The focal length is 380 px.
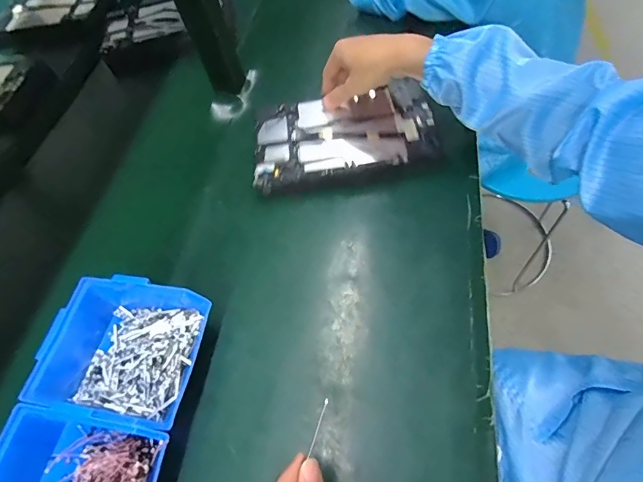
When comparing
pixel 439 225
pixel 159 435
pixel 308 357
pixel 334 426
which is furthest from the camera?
pixel 439 225

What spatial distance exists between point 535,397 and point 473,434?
0.17 m

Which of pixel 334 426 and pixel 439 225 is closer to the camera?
pixel 334 426

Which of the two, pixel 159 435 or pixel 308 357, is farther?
pixel 308 357

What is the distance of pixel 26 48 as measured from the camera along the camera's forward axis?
837 mm

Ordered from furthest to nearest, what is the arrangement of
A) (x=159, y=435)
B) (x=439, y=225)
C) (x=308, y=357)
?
(x=439, y=225)
(x=308, y=357)
(x=159, y=435)

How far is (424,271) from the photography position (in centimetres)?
42.4

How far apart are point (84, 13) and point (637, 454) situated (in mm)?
1100

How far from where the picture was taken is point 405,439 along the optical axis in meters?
0.34

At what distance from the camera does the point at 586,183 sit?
1.232 feet

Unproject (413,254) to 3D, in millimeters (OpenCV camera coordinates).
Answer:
(104, 15, 434)

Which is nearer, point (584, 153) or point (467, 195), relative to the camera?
point (584, 153)

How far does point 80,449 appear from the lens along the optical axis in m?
0.36

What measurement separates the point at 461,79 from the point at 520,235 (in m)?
1.04

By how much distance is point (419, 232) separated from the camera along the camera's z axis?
0.44m

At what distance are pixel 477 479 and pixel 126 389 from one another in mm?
332

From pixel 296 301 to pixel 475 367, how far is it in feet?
0.62

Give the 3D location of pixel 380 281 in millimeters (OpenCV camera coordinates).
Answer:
(65, 44, 422)

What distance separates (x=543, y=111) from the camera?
391mm

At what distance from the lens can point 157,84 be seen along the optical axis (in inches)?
29.23

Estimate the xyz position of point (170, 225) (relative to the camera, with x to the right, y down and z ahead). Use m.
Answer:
(-0.214, -0.021, 0.538)

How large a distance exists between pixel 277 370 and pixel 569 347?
1045 millimetres

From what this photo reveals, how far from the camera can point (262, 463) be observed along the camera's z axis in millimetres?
345
